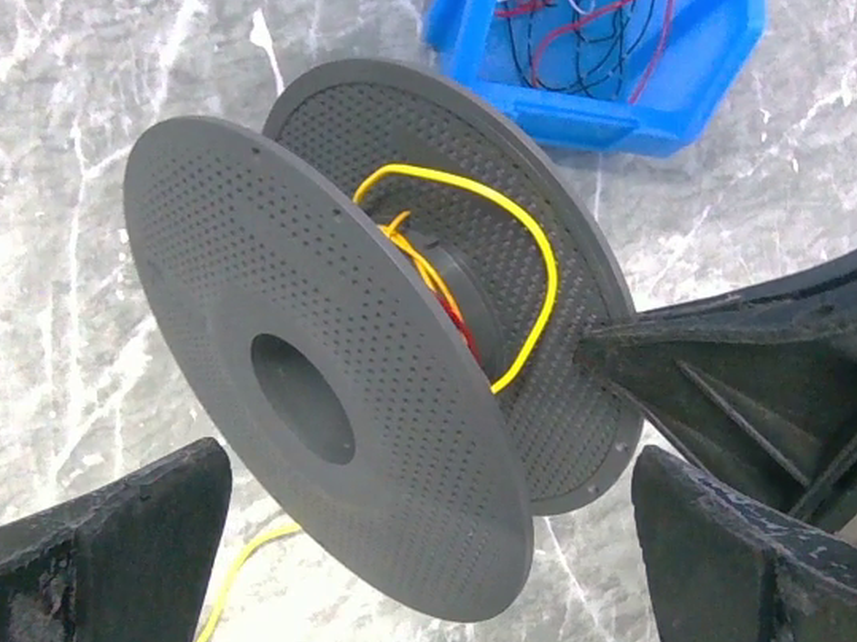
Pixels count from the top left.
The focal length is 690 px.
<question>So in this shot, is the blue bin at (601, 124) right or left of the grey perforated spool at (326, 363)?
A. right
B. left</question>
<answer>A</answer>
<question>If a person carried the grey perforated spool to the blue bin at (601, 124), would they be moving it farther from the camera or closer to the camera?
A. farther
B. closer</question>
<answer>A</answer>
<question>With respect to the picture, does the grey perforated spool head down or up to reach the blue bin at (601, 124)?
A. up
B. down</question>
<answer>A</answer>
